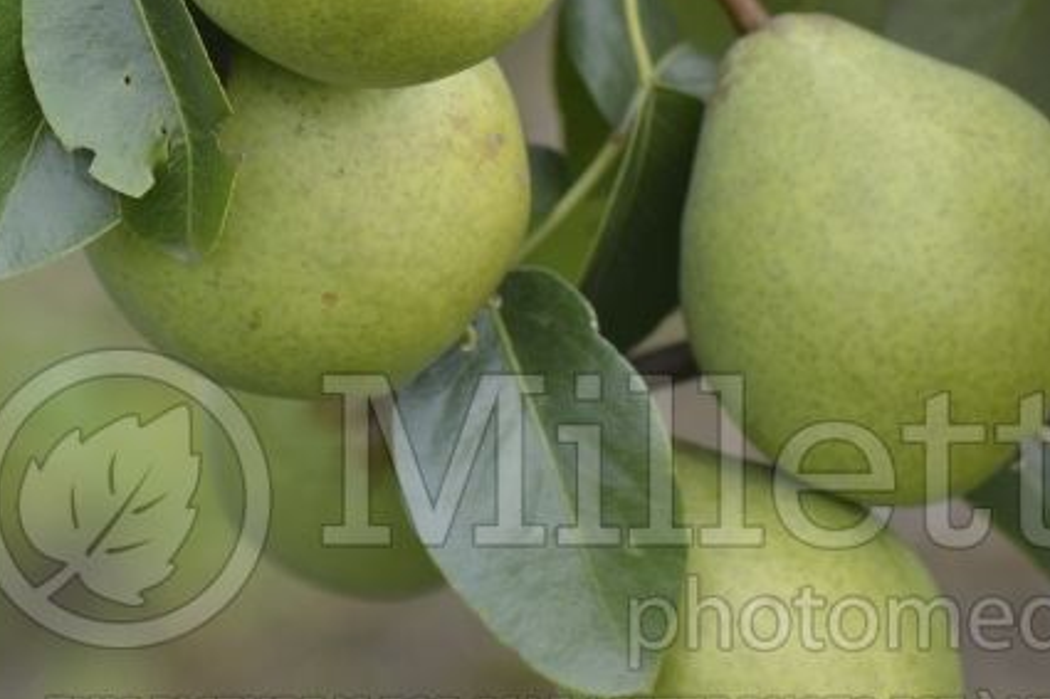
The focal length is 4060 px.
Question: Find the distance between the green pear @ [885, 260] and the camera. (Unit: m)
Answer: 0.60 meters

